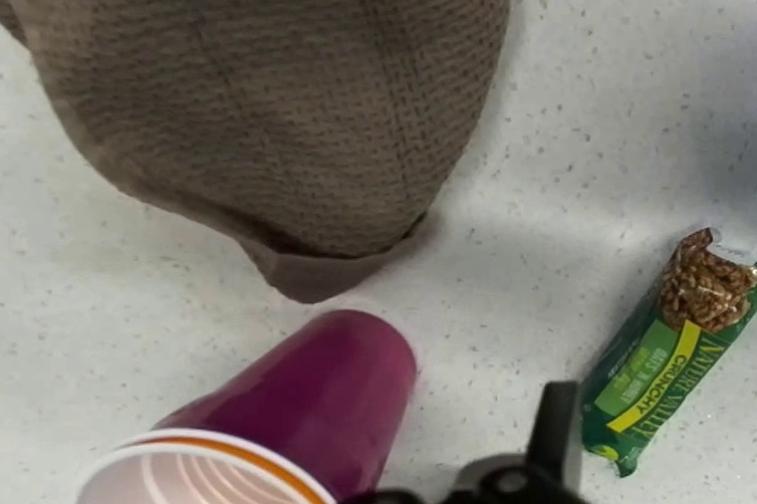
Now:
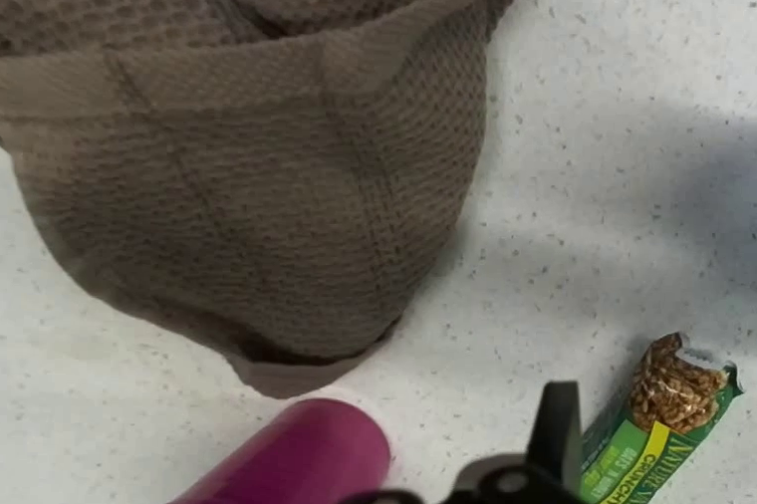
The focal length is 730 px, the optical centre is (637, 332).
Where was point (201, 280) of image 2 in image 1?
[224, 169]
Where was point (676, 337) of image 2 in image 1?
[707, 232]
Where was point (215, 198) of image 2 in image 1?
[237, 78]
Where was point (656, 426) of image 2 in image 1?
[687, 325]
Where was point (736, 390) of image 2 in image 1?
out of view
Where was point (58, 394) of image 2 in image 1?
[80, 311]
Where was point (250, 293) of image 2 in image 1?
[274, 184]
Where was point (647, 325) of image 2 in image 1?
[676, 224]
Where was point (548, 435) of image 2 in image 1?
on the gripper
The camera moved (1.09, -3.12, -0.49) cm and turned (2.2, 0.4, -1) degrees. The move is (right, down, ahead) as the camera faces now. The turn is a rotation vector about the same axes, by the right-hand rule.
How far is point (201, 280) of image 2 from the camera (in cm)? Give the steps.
Same point in image 1: (224, 169)
Lens distortion: small
Corrected for the turn = (224, 169) rotated by (-2.2, -0.4, 1) degrees = (223, 190)
Disparity in y = 190 - 280 = -90 px
Pixels from centre = 190 - 332 = -142 px
Depth = (focal length * move down - pixels from centre * move ahead) / disparity = (730 * (-3.12) - (-142) * (-0.49)) / (-90) = (-2277.6 - 69.58) / (-90) = -2347.18 / (-90) = 26.1 cm
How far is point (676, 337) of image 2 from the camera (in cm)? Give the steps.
Same point in image 1: (707, 232)
Lens distortion: small
Corrected for the turn = (707, 232) rotated by (-2.2, -0.4, 1) degrees = (703, 262)
Disparity in y = 262 - 337 = -75 px
Pixels from centre = 262 - 332 = -70 px
Depth = (focal length * move down - pixels from centre * move ahead) / disparity = (730 * (-3.12) - (-70) * (-0.49)) / (-75) = (-2277.6 - 34.3) / (-75) = -2311.9 / (-75) = 30.8 cm
